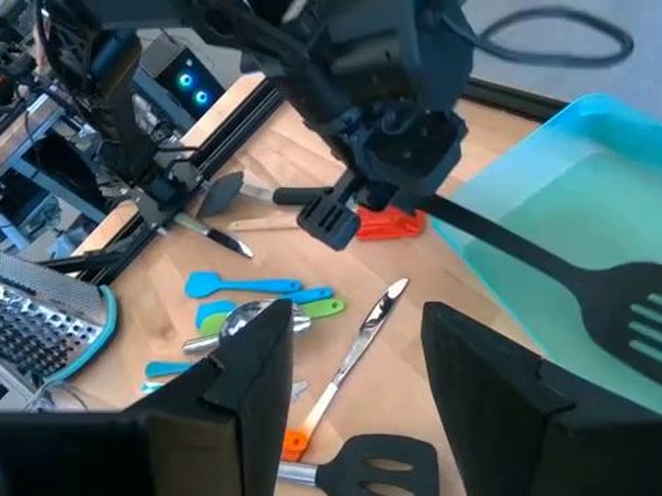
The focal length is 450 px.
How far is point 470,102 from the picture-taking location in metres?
0.55

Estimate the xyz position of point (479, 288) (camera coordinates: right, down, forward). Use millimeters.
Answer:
(140, 38, 427)

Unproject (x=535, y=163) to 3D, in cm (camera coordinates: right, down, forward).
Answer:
(21.1, -8.8, 46.5)

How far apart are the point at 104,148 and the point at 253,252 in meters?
0.27

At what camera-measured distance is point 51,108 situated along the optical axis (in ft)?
5.37

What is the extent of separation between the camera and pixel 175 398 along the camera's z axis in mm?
61

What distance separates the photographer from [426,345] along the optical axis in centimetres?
10.5

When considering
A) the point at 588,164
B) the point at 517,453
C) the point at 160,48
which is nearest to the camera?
the point at 517,453

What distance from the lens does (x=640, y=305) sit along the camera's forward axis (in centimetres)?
34.6

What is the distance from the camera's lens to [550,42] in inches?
65.47

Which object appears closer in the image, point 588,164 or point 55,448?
point 55,448

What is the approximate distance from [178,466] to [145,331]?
66.3 centimetres

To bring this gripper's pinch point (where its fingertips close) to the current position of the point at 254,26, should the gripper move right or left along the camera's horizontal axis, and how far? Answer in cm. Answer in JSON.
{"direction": "left", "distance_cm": 5.4}

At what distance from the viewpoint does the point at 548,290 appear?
39.4 centimetres

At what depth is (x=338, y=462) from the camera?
39.7cm

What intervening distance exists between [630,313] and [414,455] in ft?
0.66

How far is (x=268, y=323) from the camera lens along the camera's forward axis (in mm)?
89

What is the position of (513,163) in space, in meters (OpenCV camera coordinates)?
(0.193, -0.090, 0.477)

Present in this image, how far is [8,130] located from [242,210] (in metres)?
1.56

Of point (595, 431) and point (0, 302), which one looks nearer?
point (595, 431)

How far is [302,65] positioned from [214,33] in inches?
2.26

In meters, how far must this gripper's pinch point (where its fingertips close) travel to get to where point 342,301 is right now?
0.39

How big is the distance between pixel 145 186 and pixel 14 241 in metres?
1.80

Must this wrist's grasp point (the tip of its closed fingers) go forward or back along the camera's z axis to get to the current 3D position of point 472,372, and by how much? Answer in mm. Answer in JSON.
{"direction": "back", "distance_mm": 29}

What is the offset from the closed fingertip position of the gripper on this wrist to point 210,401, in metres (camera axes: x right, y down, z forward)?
(-0.024, 0.003, -0.049)

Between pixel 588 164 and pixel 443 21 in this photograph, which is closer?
pixel 443 21

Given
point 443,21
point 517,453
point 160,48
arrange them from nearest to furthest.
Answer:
point 517,453 < point 443,21 < point 160,48
